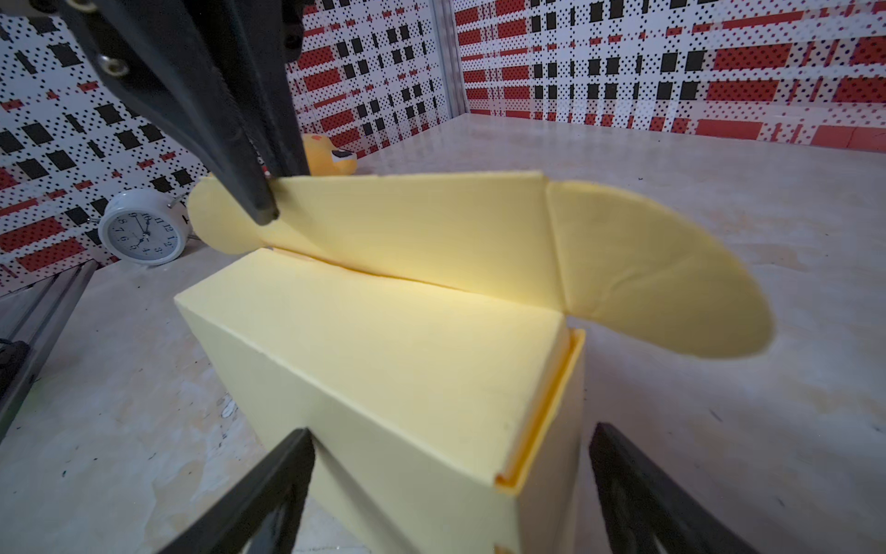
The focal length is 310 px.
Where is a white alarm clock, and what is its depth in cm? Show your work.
Pixel: (143, 224)
Edges: (136, 262), (154, 189)
Span in the image = sqrt((154 - 136)^2 + (262 - 189)^2) = 75 px
Actual span ≈ 9.4 cm
Distance = focal length * actual span / span in the image = 310 * 9.4 / 75 = 38.9 cm
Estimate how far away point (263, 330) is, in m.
0.09
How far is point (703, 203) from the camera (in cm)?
27.9
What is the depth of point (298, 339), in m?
0.09
